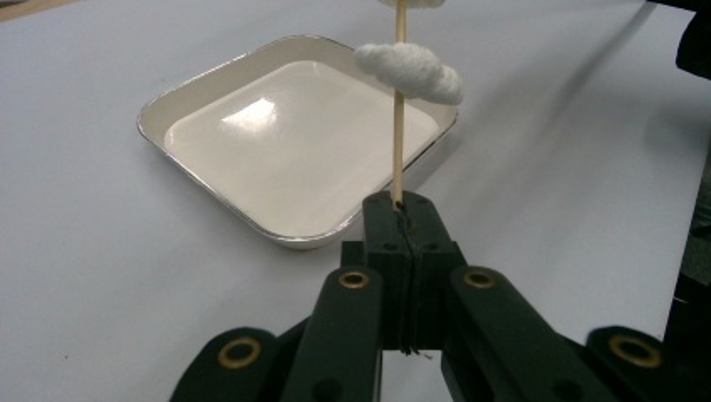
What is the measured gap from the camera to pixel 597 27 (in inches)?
13.87

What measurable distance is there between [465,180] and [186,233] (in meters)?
0.15

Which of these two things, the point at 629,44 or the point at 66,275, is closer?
the point at 66,275

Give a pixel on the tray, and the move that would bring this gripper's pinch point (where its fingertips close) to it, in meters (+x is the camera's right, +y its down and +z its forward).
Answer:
(160, 126), offset (-0.127, -0.051, 0.104)

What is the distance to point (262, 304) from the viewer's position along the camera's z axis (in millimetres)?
155

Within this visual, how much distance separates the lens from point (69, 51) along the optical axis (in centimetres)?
28.5

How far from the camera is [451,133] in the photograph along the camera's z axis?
236 mm

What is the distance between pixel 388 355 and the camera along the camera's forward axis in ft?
0.47

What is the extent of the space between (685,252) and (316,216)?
0.619ft

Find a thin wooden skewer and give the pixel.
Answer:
[398, 151]

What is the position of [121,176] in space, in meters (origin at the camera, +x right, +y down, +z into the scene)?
(-0.129, -0.013, 0.200)

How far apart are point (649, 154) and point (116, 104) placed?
350 millimetres

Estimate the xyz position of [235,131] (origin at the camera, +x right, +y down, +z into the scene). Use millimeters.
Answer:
(-73, -43, 224)

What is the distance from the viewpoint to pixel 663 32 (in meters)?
0.35

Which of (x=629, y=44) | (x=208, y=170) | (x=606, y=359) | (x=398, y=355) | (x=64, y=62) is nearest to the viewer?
(x=606, y=359)

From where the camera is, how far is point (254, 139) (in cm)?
22.0

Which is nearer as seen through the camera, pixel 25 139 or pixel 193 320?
pixel 193 320

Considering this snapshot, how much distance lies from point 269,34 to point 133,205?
0.658 ft

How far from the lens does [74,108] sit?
238mm
